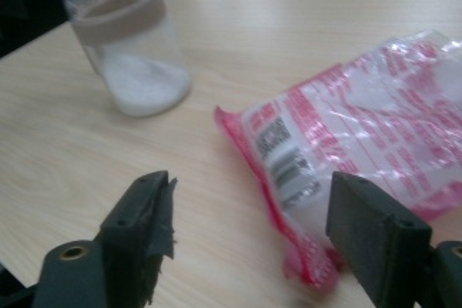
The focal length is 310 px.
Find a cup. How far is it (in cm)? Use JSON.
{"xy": [123, 29], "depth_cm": 23.8}
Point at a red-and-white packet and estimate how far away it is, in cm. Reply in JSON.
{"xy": [402, 123], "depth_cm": 13.6}
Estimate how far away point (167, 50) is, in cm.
27.4
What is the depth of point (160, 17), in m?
0.254
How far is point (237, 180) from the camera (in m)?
0.218
